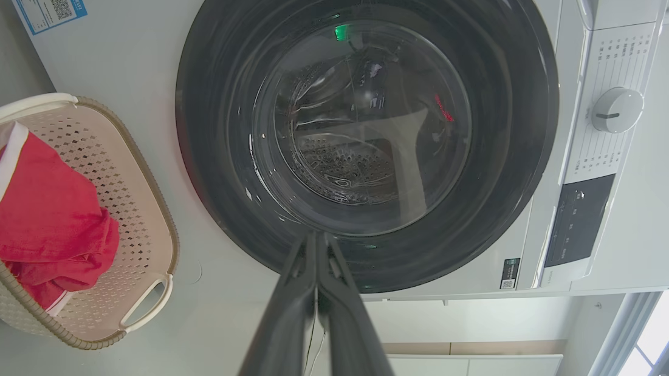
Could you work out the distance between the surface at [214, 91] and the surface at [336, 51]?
As the crow flies, the surface at [214, 91] to the surface at [336, 51] is 6.4 inches.
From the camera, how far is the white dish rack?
I can't spot any white dish rack.
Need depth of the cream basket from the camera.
Looking through the camera, the cream basket is about 16.7 inches away.
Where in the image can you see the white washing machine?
[552, 178]
